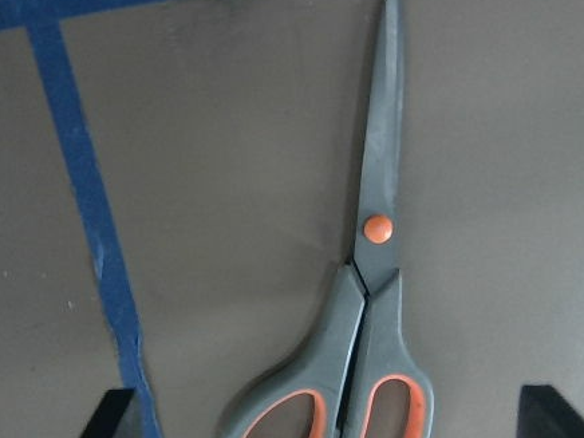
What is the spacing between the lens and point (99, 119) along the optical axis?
20.5 cm

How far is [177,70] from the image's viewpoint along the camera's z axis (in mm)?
206

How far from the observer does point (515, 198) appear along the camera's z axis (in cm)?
23.5

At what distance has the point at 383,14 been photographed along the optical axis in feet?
0.69

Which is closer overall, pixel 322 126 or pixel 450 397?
pixel 322 126

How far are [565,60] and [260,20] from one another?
11.0cm

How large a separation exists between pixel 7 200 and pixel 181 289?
65 millimetres

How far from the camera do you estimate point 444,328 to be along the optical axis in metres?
0.24

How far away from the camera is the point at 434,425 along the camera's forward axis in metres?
0.25

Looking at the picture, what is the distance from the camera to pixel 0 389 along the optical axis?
0.22 m

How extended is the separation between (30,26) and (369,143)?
11.6 centimetres

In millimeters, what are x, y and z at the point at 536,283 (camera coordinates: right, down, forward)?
(95, 25, 244)

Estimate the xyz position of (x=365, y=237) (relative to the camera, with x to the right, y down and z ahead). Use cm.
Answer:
(2.6, 0.7, 22.6)

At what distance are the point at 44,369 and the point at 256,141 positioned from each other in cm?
11.0

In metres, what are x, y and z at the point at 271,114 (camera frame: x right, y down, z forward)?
(-0.007, -0.035, 0.214)

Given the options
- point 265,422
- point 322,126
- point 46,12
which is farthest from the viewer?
point 265,422

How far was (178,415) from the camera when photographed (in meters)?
0.23

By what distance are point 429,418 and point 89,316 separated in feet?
0.44

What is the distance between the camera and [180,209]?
0.22m

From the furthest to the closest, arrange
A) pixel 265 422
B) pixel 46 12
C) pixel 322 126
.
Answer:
1. pixel 265 422
2. pixel 322 126
3. pixel 46 12

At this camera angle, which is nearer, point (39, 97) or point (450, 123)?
point (39, 97)

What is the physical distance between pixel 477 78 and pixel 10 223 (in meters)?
0.17
